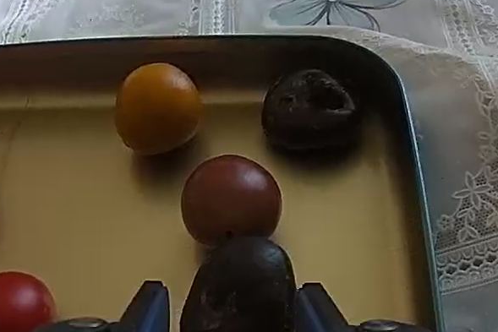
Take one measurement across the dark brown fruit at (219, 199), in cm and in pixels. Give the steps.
True span ≈ 3.7 cm
Edges: (181, 207), (279, 189)
Apparent span = √((279 - 181)² + (207 - 189)²) = 100 px
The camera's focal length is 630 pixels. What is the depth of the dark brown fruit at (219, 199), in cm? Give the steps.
Distance from the camera = focal length · true span / apparent span = 630 · 3.7 / 100 = 23.3 cm
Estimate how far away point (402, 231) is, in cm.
23.3
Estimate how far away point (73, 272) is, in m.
0.246
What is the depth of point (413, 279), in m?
0.216
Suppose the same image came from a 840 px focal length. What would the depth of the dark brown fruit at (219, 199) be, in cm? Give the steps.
Distance from the camera = focal length · true span / apparent span = 840 · 3.7 / 100 = 31.1 cm
